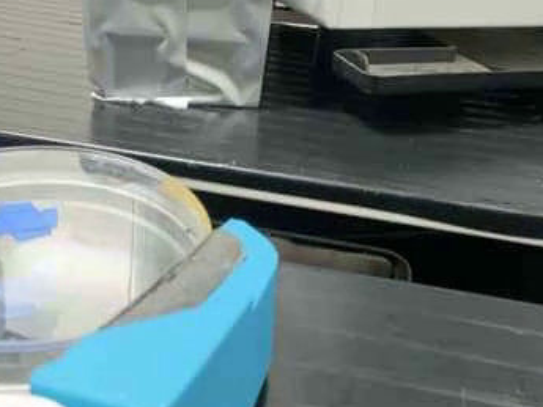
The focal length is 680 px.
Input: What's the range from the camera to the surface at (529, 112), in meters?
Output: roughly 0.390 m
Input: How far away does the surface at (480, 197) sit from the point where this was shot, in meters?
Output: roughly 0.302 m
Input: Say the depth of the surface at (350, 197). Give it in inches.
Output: roughly 12.0 in
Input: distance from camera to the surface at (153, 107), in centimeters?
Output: roughly 37.1 cm
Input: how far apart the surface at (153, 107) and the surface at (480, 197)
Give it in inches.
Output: roughly 6.9 in
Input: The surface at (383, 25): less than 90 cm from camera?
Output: yes
